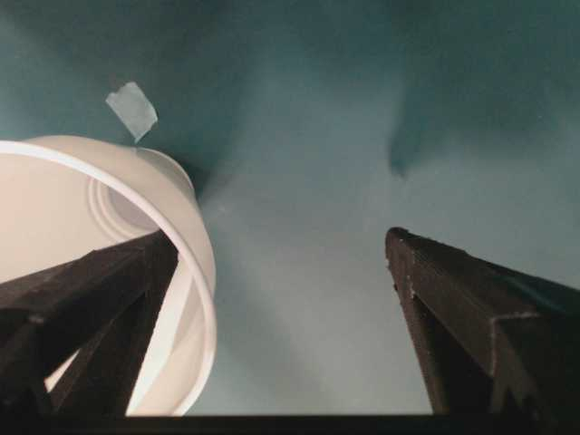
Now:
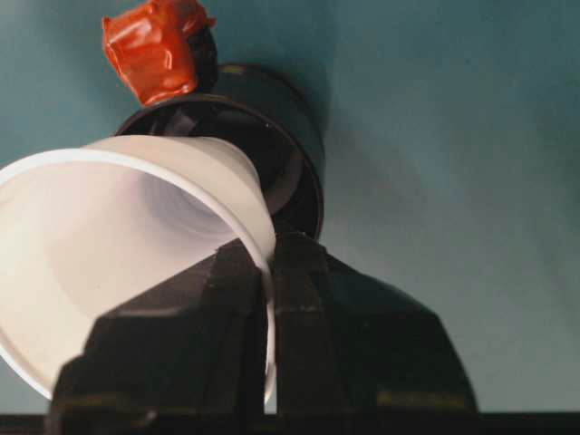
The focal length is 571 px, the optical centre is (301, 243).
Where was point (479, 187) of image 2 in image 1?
out of view
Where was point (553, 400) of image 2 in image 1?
[520, 214]
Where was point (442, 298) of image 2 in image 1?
[310, 45]
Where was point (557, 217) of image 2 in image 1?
out of view
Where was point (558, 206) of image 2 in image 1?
out of view
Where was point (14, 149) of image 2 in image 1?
out of view
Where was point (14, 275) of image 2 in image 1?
out of view
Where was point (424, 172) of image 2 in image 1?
out of view
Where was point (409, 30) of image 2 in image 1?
out of view
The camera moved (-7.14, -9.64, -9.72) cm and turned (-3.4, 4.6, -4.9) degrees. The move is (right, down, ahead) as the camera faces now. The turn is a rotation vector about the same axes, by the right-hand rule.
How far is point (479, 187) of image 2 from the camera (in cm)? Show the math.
Same point in image 1: out of view, so can't triangulate
Estimated depth ≈ 23.9 cm
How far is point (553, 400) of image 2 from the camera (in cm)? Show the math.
Same point in image 1: (520, 214)
Lens distortion: small
Without the rotation = (520, 214) rotated by (3.4, -4.6, 4.9) degrees = (473, 198)
Parallax in y = 198 - 400 = -202 px
Pixels from centre = 198 - 243 = -45 px
Depth = (focal length · move down - pixels from centre · move ahead) / parallax = (571 · (-9.64) - (-45) · (-9.72)) / (-202) = (-5504.44 - 437.4) / (-202) = -5941.84 / (-202) = 29.4 cm
